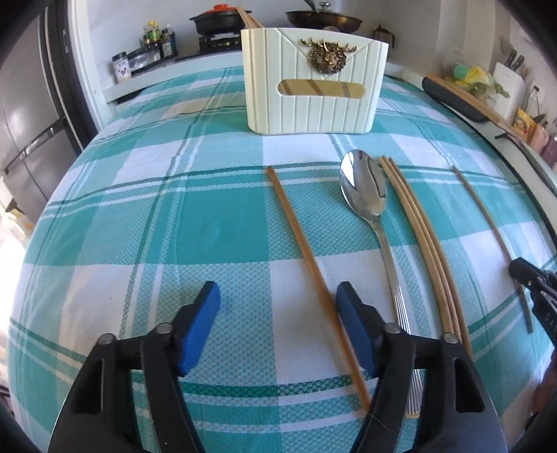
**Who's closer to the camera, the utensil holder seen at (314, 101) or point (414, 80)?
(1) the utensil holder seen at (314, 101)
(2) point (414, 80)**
1

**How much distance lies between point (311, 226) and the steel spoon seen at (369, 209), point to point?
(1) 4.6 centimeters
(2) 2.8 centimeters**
1

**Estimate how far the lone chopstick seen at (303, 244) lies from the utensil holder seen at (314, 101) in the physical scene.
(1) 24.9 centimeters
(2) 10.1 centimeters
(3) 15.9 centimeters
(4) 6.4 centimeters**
3

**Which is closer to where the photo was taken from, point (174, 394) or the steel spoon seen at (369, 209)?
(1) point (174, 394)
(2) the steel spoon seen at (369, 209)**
1

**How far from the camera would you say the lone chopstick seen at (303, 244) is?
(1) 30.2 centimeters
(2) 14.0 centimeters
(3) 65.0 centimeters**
2

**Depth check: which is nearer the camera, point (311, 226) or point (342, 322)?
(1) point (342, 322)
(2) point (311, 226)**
1

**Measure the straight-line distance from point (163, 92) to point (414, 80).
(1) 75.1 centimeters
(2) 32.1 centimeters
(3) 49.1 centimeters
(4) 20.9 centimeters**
1

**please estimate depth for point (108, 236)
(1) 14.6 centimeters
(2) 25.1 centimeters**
1

